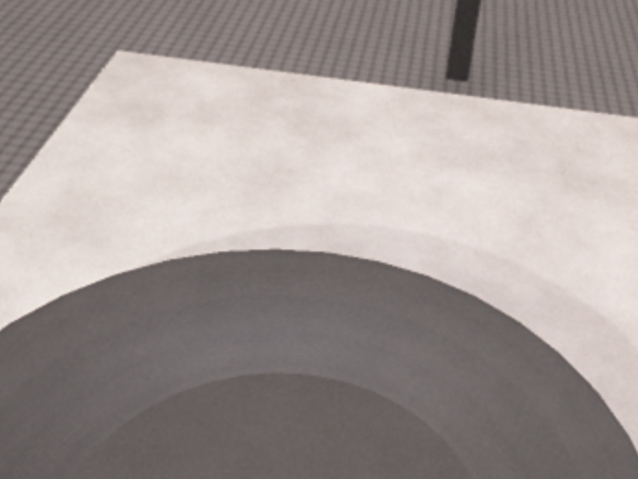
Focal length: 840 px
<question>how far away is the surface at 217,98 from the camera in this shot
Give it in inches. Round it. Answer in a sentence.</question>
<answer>The surface at 217,98 has a depth from the camera of 21 inches.</answer>
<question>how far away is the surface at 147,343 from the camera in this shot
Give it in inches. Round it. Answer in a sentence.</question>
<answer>The surface at 147,343 has a depth from the camera of 14 inches.</answer>
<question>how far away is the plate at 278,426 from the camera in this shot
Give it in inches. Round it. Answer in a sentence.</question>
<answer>The plate at 278,426 has a depth from the camera of 13 inches.</answer>
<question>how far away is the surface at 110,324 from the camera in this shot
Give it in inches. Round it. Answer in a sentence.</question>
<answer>The surface at 110,324 has a depth from the camera of 14 inches.</answer>
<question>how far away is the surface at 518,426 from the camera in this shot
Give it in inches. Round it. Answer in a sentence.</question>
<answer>The surface at 518,426 has a depth from the camera of 13 inches.</answer>
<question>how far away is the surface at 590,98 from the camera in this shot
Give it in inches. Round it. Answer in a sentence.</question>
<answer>The surface at 590,98 has a depth from the camera of 99 inches.</answer>
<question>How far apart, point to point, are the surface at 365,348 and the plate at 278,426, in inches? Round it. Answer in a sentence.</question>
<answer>In the real scene, the surface at 365,348 and the plate at 278,426 are separated by 2 inches, point to point.</answer>
